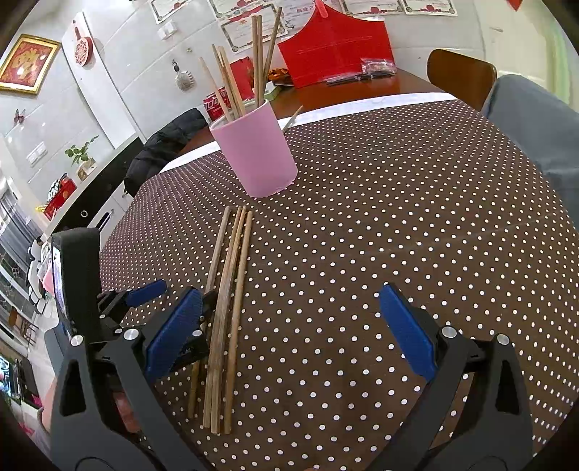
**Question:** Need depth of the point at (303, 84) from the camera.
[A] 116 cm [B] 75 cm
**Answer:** [B]

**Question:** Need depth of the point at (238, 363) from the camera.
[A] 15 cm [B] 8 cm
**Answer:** [A]

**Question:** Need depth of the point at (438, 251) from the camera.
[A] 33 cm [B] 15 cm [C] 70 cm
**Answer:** [B]

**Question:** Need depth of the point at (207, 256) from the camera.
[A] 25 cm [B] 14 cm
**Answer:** [A]

